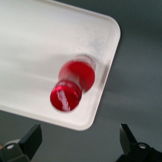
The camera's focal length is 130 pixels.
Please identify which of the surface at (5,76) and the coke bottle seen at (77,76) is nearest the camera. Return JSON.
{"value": "coke bottle seen at (77,76)"}
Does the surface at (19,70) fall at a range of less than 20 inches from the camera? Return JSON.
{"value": true}
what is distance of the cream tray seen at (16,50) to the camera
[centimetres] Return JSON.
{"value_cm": 30.1}
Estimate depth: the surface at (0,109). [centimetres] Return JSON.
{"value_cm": 35.1}
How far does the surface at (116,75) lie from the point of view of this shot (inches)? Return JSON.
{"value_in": 11.7}
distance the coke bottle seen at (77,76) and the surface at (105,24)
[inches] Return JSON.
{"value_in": 6.6}
